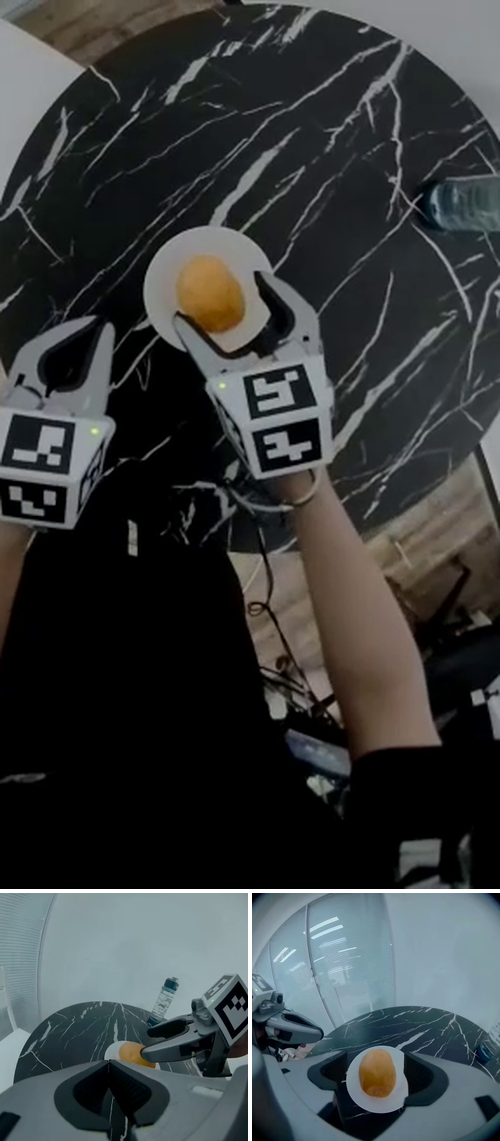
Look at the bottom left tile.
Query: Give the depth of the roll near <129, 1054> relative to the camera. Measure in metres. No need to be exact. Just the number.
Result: 0.20
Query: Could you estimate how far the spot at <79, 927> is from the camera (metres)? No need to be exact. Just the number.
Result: 0.51
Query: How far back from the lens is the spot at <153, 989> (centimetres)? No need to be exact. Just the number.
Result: 67
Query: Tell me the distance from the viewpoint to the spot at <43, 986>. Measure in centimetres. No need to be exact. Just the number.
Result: 71
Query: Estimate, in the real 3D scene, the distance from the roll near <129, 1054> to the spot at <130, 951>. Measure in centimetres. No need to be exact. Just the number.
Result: 66
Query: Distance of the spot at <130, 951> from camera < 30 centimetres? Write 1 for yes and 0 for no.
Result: 0
